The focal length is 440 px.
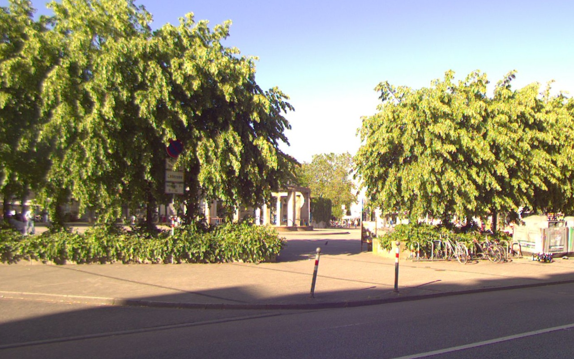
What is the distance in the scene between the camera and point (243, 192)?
14559 mm

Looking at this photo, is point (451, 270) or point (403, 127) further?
point (403, 127)

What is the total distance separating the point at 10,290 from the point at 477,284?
9846 mm

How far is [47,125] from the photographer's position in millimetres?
12123

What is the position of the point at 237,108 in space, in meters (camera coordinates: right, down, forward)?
(-1.52, -2.15, 14.44)

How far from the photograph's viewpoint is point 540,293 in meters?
8.62

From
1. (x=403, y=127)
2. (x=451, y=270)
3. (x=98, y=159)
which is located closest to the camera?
(x=451, y=270)

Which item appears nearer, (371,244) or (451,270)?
(451,270)

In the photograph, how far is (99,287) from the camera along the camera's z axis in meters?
9.24

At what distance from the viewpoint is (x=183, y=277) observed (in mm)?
10524

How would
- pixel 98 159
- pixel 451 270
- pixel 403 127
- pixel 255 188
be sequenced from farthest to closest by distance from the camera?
pixel 403 127
pixel 255 188
pixel 98 159
pixel 451 270

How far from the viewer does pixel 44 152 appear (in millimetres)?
14014

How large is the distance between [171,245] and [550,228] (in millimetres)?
13763

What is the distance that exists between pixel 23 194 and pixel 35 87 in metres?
2.95

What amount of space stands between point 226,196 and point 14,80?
6.16 m

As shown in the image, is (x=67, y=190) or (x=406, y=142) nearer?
(x=67, y=190)

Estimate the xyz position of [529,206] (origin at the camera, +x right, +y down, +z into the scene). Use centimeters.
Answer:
(1207, 125, 2070)

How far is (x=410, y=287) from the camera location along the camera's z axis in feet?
30.6

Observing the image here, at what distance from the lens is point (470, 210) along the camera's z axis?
16.1 meters

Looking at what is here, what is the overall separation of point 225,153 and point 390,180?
20.5ft

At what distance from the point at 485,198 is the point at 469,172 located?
4.29 m

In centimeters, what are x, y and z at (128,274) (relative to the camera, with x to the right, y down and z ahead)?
(-384, 224, 1115)

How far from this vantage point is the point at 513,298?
8.13 metres
